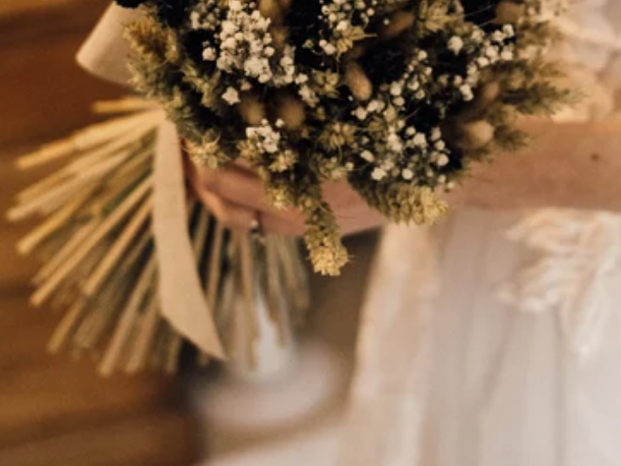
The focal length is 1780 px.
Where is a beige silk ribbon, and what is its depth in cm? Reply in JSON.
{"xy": [167, 196], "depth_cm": 93.7}
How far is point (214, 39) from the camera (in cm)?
71.7
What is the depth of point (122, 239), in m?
1.200
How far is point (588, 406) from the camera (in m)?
0.909
